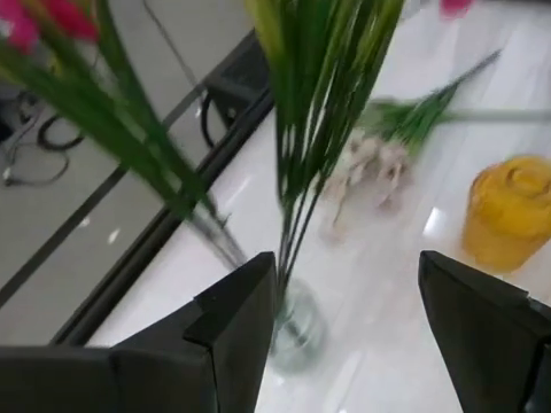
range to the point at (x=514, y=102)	42.2 centimeters
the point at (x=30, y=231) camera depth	174.8 centimeters
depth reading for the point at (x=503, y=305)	6.6 centimeters
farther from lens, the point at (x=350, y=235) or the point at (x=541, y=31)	the point at (x=541, y=31)
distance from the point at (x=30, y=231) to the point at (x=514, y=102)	191.9 centimeters
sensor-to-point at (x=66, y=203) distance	179.4 centimeters
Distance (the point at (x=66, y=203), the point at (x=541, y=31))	187.7 centimeters
